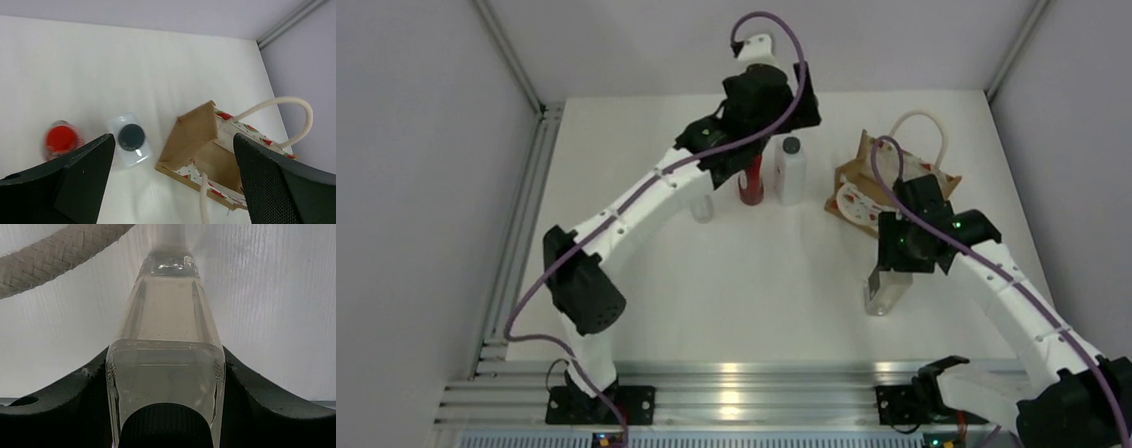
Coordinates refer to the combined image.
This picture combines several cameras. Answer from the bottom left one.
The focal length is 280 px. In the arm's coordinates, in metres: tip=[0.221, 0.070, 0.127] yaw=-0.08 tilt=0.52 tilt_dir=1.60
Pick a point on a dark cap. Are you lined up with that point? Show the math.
Dark cap: pixel (167, 441)
Where the gripper would land: (166, 345)
Error right in the picture ≈ 0.006 m
Error up in the picture ≈ 0.005 m (as if seen from straight overhead; perspective puts the point's pixel below the landing spot)
Picture right, in the arm's axes = (cos(yaw), sin(yaw)) = (cos(-0.08), sin(-0.08)) = (0.997, -0.080)
Picture up, in the arm's axes = (-sin(yaw), cos(yaw)) = (0.080, 0.997)
Move = error right · picture right + error up · picture up = 0.006 · (0.997, -0.080) + 0.005 · (0.080, 0.997) = (0.006, 0.005) m
New position = tip + move = (0.221, 0.070) + (0.006, 0.005) = (0.227, 0.075) m
Distance to move = √(0.006² + 0.005²) = 0.008 m
Lined up (within 0.02 m)? 0.008 < 0.02, so yes
